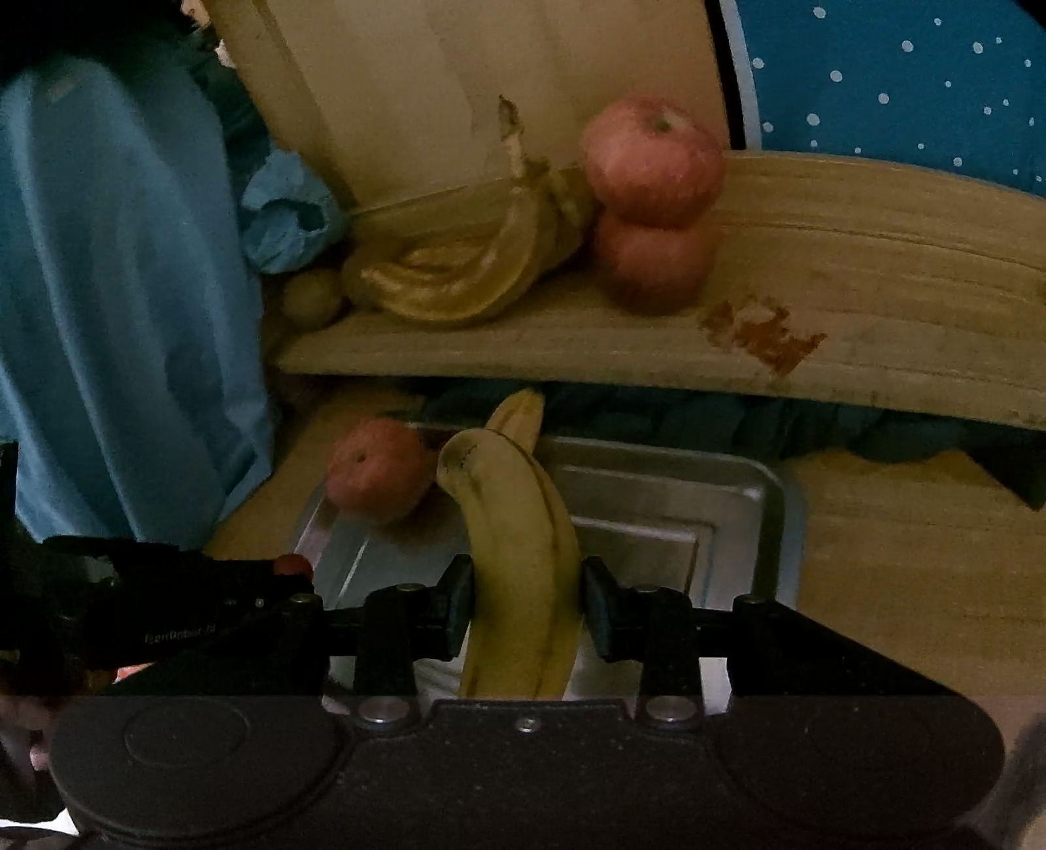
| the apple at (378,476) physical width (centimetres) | 6.4 |
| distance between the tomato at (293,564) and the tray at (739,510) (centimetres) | 24.3 |
